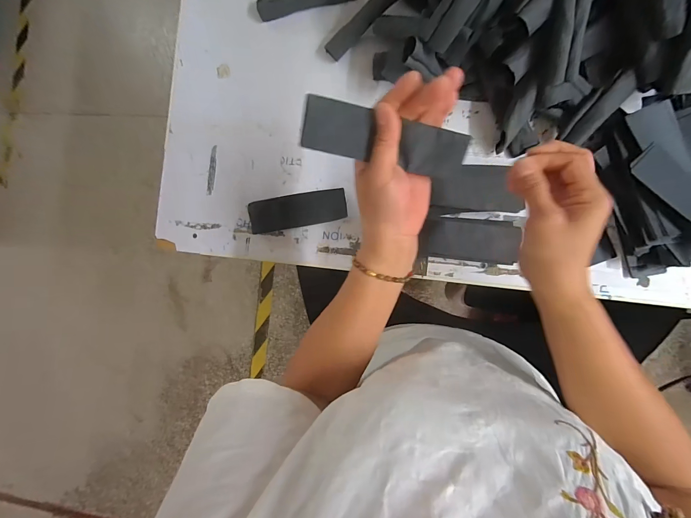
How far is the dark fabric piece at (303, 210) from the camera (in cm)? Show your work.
Opposite edges: (249, 219), (345, 201)
Physical size ≈ 14.9 cm
Apparent size = √((345 − 249)² + (219 − 201)²) = 98 px
Focal length ≈ 320 px
Depth = focal length × physical size / apparent size = 320 × 14.9 / 98 = 48.7 cm
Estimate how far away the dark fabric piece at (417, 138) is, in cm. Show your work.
Opposite edges: (303, 119), (463, 158)
Physical size ≈ 14.6 cm
Apparent size = √((463 − 303)² + (158 − 119)²) = 165 px
Depth = focal length × physical size / apparent size = 320 × 14.6 / 165 = 28.3 cm
